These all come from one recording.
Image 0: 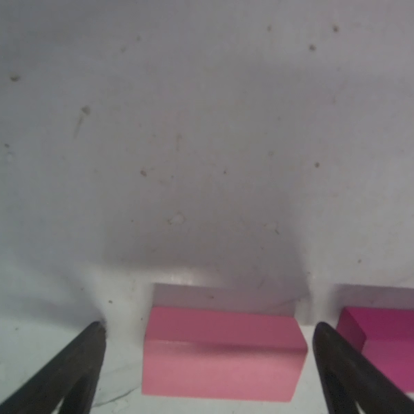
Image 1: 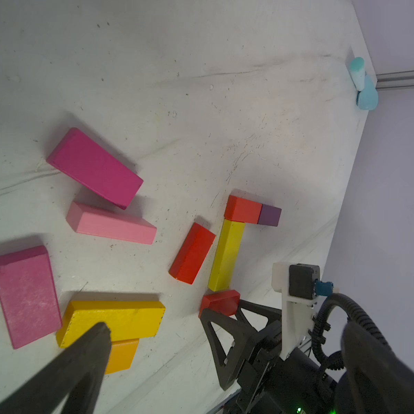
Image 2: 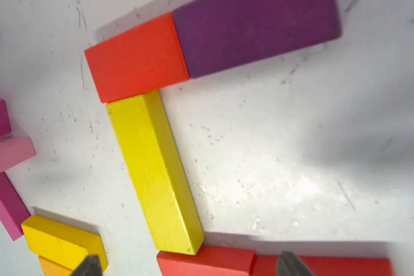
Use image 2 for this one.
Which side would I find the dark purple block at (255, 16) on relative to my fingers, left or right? My answer: right.
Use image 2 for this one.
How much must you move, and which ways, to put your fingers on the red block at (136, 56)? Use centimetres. Looks like 2.5 cm to the left, 5.2 cm up and 6.6 cm forward.
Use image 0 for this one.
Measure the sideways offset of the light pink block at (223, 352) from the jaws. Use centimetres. Roughly 0.4 cm to the right for the light pink block at (223, 352).
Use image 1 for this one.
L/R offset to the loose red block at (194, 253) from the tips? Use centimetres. 3.8 cm to the left.
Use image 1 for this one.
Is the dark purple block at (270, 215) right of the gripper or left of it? The answer is right.
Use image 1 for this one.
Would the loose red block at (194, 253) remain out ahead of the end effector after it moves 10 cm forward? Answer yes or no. Yes.
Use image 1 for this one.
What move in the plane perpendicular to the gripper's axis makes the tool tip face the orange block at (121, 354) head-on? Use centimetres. The offset is 10.1 cm to the left and 12.9 cm down.
